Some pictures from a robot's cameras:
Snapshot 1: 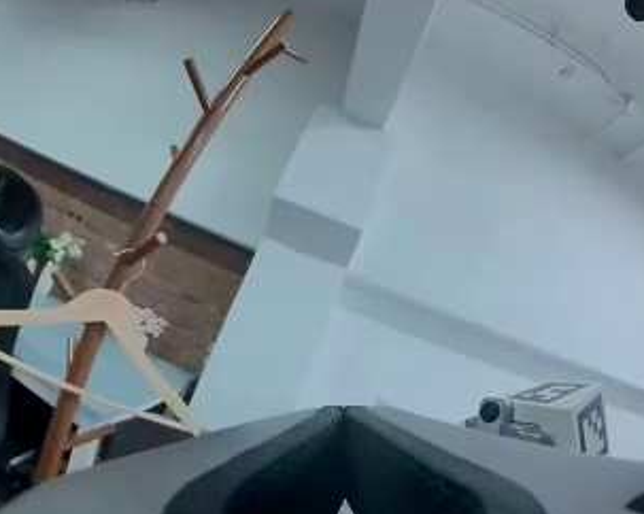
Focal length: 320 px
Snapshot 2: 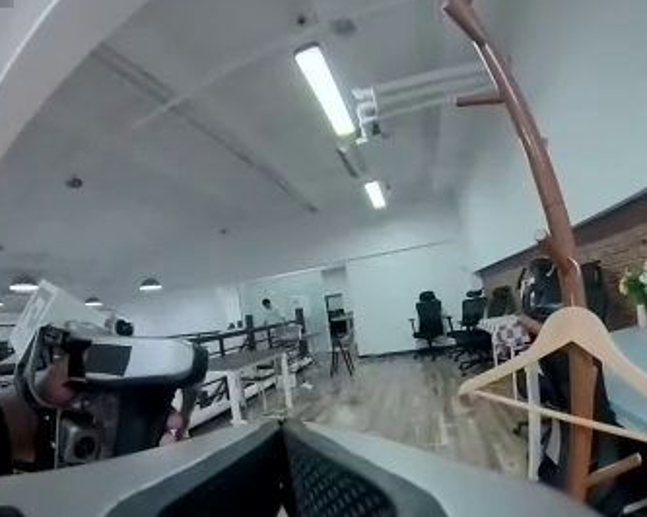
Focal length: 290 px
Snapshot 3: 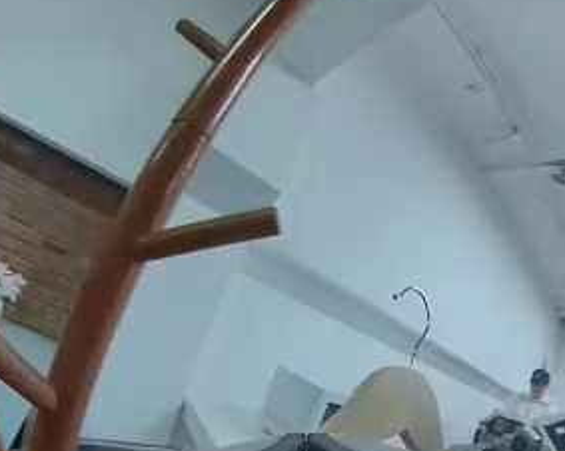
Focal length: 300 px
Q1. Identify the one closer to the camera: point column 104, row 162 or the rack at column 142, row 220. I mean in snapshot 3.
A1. rack at column 142, row 220

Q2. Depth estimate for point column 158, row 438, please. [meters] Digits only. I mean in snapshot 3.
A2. 0.92

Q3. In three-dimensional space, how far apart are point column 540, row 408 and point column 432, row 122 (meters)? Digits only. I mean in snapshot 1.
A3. 1.84

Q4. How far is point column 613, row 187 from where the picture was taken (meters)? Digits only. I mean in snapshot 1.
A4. 1.74

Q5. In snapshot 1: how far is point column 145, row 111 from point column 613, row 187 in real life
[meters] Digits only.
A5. 3.08

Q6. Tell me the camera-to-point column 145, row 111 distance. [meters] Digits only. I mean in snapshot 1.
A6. 1.65

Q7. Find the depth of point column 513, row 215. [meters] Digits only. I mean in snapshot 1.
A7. 1.64

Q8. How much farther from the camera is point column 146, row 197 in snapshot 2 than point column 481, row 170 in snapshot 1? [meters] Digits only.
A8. 2.35

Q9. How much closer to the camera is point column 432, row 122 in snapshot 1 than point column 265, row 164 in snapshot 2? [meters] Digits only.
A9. 2.40

